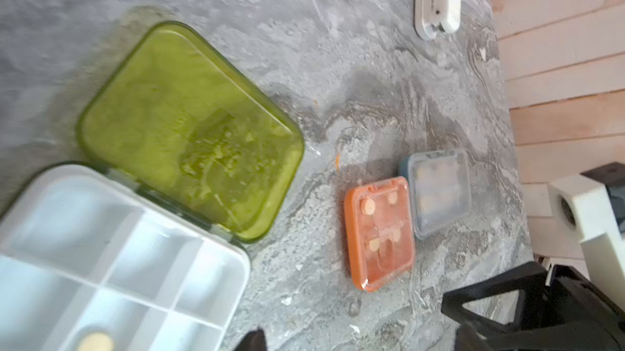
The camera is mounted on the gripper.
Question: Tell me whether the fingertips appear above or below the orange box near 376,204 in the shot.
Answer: Below

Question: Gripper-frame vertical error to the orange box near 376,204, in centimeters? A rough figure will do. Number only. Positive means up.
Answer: -6

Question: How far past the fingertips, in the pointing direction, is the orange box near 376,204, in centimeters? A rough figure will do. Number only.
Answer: 14

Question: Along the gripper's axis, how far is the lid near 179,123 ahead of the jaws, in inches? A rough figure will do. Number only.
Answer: 4

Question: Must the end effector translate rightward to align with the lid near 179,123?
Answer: No

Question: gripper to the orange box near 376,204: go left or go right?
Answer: right

